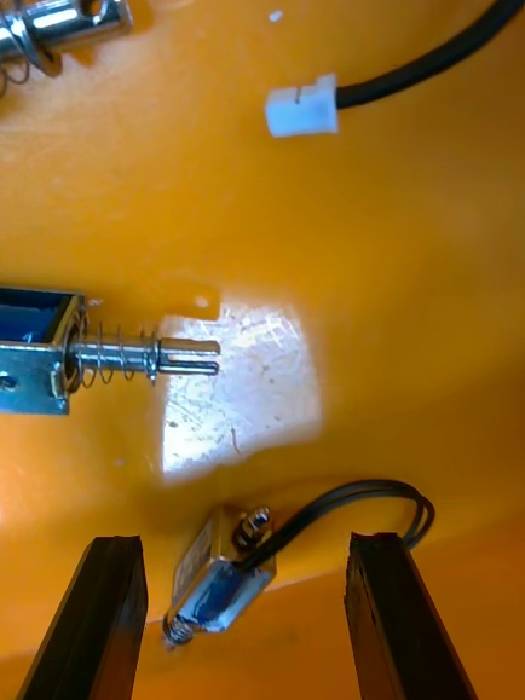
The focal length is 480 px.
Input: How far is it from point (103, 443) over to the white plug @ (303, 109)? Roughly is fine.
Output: Around 3 inches.
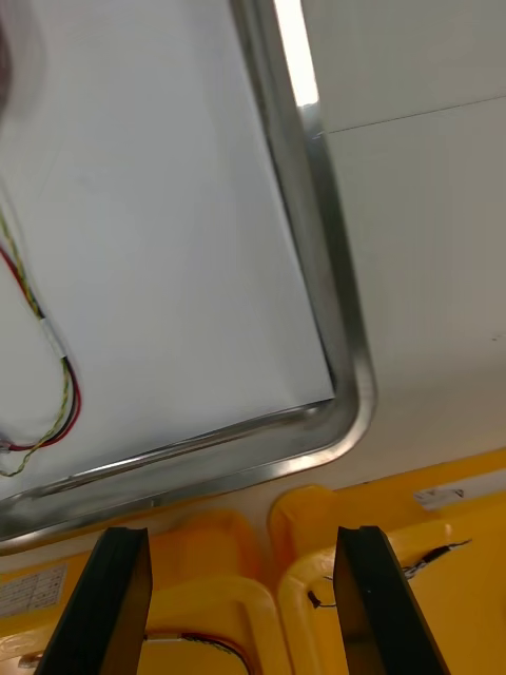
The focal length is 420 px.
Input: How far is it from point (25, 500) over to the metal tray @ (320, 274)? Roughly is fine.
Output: Around 9 inches.
